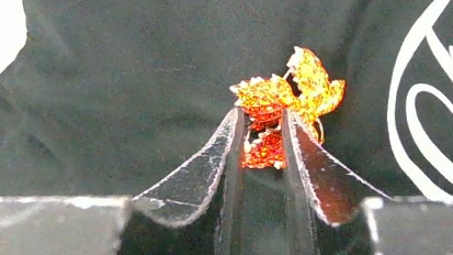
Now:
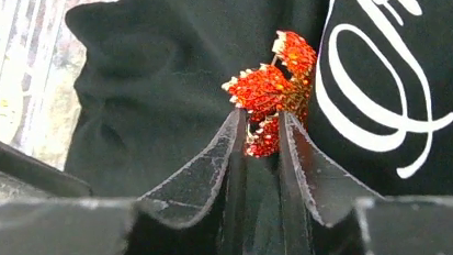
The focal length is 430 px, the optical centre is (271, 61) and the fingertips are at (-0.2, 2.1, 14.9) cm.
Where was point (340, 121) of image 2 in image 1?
[420, 181]
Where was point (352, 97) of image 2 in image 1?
[433, 160]
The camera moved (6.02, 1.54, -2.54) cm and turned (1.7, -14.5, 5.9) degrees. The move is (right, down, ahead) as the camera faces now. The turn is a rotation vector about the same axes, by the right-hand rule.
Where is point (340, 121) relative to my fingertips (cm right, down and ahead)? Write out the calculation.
Same point in image 1: (420, 181)
Lens distortion: small
Corrected for the turn = (420, 181) rotated by (-1.7, 14.5, -5.9) degrees = (574, 188)
Parallax in x = 574 - 340 = 234 px
Pixels from centre = 574 - 271 = 303 px
Depth = (focal length * move right - pixels from centre * move ahead) / parallax = (430 * 6.02 - 303 * (-2.54)) / 234 = (2588.6 - (-769.62)) / 234 = 3358.22 / 234 = 14.4 cm
Right of the camera = (x - centre x) * depth / focal length = (340 - 271) * 14.4 / 430 = 2.3 cm
Down from the camera = (y - centre y) * depth / focal length = (121 - 61) * 14.4 / 430 = 2.0 cm
Offset = (right, down, depth) - fingertips = (2.3, 2.0, 14.4) - (-0.2, 2.1, 14.9) = (2.5, -0.1, -0.5) cm
Between the fingers? maybe
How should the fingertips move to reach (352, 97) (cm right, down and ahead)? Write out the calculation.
Same point in image 1: (433, 160)
Lens distortion: small
Corrected for the turn = (433, 160) rotated by (-1.7, 14.5, -5.9) degrees = (588, 163)
Parallax in x = 588 - 352 = 236 px
Pixels from centre = 588 - 271 = 317 px
Depth = (focal length * move right - pixels from centre * move ahead) / parallax = (430 * 6.02 - 317 * (-2.54)) / 236 = (2588.6 - (-805.18)) / 236 = 3393.78 / 236 = 14.4 cm
Right of the camera = (x - centre x) * depth / focal length = (352 - 271) * 14.4 / 430 = 2.7 cm
Down from the camera = (y - centre y) * depth / focal length = (97 - 61) * 14.4 / 430 = 1.2 cm
Offset = (right, down, depth) - fingertips = (2.7, 1.2, 14.4) - (-0.2, 2.1, 14.9) = (2.9, -0.9, -0.5) cm
Between the fingers? maybe
